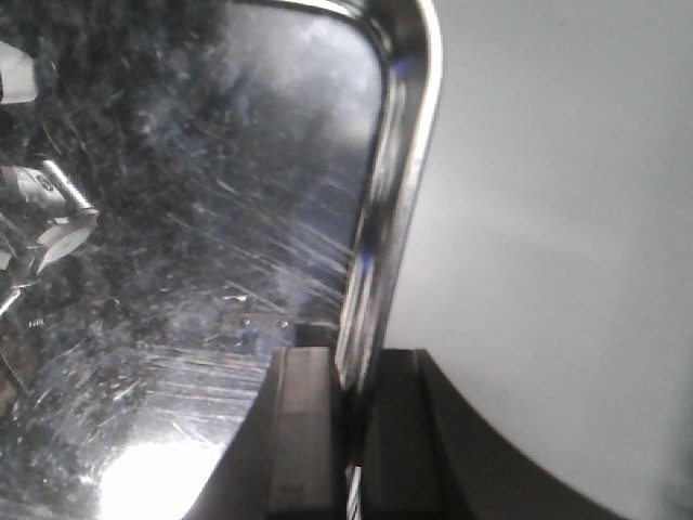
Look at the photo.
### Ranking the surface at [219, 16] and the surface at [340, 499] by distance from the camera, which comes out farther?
The surface at [219, 16].

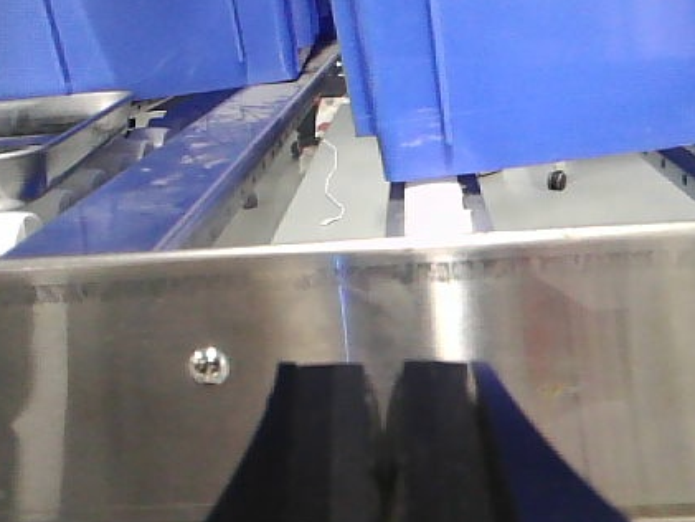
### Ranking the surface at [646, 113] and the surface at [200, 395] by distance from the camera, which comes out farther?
The surface at [646, 113].

